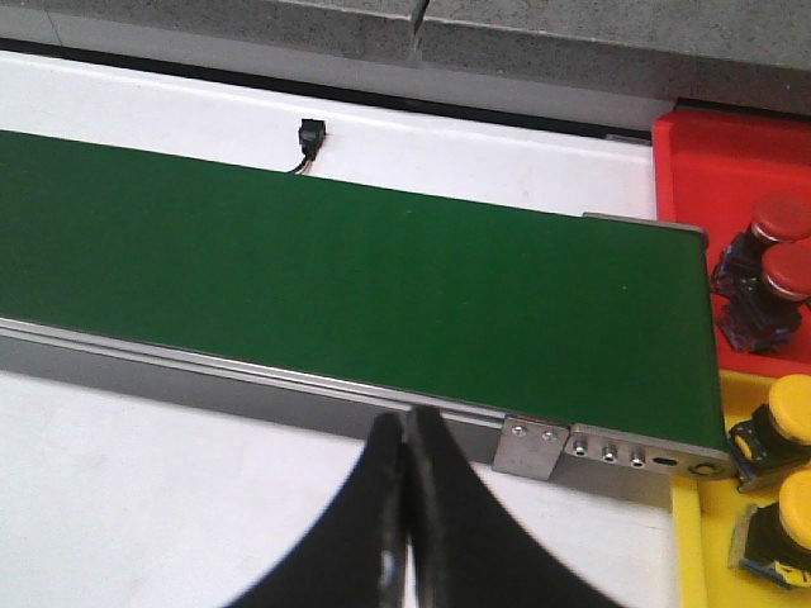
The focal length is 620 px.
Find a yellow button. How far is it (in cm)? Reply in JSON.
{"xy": [790, 393], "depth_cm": 31.5}
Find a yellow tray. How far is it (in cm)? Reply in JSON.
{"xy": [707, 507], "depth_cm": 35.4}
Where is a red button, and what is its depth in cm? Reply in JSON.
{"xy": [781, 214], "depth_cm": 38.8}
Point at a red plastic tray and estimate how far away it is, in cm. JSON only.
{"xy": [719, 161], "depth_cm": 52.6}
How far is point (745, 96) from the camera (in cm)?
48.2
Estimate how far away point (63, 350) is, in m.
0.36
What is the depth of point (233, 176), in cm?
42.0
